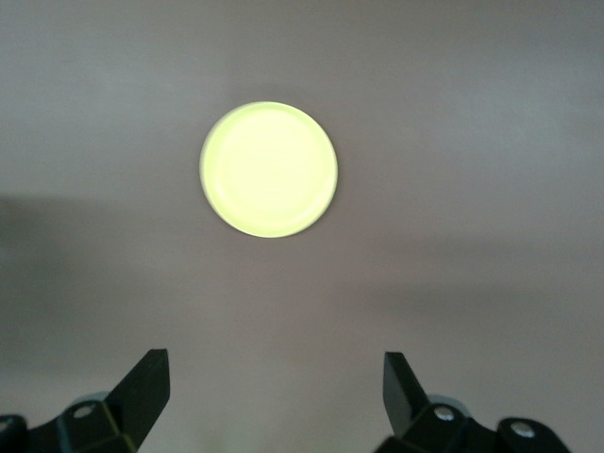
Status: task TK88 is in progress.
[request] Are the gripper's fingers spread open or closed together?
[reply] The gripper is open, with a wide gap between its two fingers.
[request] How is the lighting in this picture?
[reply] Dim and uneven, with soft shadows
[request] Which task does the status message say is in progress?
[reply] The task in progress is TK88.
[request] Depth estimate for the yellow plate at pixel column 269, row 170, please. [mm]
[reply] ~515 mm.
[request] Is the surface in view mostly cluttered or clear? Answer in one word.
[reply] Clear
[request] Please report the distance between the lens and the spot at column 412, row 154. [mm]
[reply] ~516 mm.
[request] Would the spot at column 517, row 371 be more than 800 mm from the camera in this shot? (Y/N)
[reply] N.
